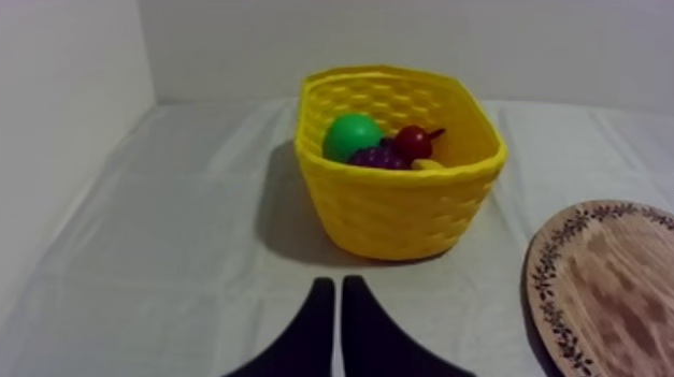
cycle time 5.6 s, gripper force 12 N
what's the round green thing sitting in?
a yellow basket

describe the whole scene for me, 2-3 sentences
A yellow woven-look basket holding a round green item, a purple grape-like bunch, a small red fruit and something yellow sits on a pale covered surface. To its right is a round wooden board with a dark leafy border, partly cut off by the frame. Pale walls stand behind and to the left, and dark gripper tips show at the bottom.

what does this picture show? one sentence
A wrist camera view of a yellow basket with fruit-like items in it, next to a round patterned wooden board on a pale surface.

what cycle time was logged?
5.6 s

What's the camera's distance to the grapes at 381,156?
424 millimetres

